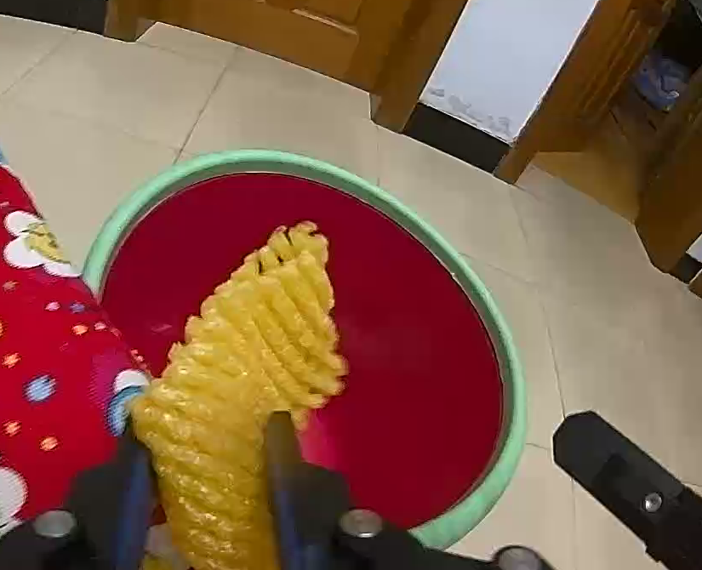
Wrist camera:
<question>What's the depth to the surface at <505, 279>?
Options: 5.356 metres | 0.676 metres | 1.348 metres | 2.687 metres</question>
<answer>1.348 metres</answer>
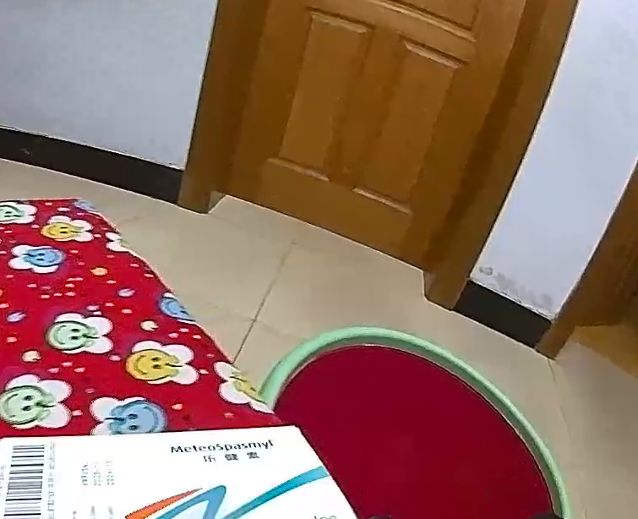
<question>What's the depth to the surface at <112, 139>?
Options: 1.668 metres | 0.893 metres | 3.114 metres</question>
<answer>1.668 metres</answer>
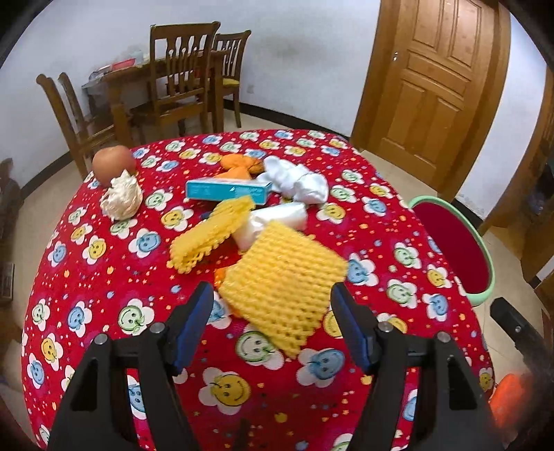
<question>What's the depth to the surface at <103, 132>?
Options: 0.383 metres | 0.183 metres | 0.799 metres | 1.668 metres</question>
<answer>0.799 metres</answer>
